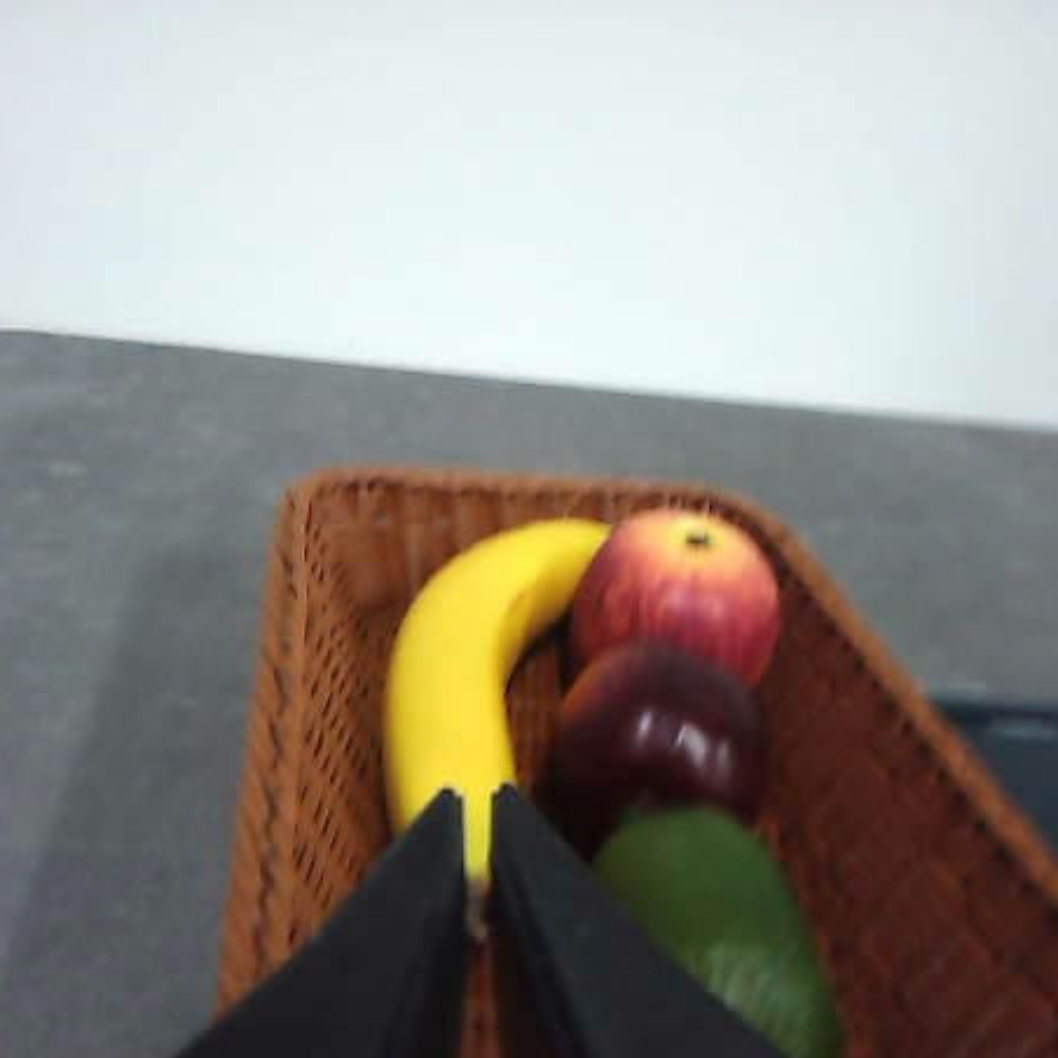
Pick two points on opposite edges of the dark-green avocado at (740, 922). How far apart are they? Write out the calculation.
True size ≈ 6.3 cm
Endpoints: (634, 816), (841, 1023)
Size in the image = √((841 - 634)² + (1023 - 816)²) = 293 px
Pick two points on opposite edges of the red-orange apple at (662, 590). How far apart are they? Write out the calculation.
True size ≈ 6.6 cm
Endpoints: (580, 581), (780, 604)
Size in the image = √((780 - 580)² + (604 - 581)²) = 201 px
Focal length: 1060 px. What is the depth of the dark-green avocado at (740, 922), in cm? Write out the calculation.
Distance = focal length × true size / size in the image = 1060 × 6.3 / 293 = 22.8 cm
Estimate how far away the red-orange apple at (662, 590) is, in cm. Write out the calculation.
Distance = focal length × true size / size in the image = 1060 × 6.6 / 201 = 34.8 cm
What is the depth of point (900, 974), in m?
0.273
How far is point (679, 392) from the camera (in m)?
0.752
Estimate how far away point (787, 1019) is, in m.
0.208
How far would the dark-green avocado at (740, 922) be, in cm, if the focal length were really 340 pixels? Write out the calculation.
Distance = focal length × true size / size in the image = 340 × 6.3 / 293 = 7.3 cm
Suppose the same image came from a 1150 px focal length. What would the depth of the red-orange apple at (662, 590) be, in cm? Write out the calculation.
Distance = focal length × true size / size in the image = 1150 × 6.6 / 201 = 37.8 cm
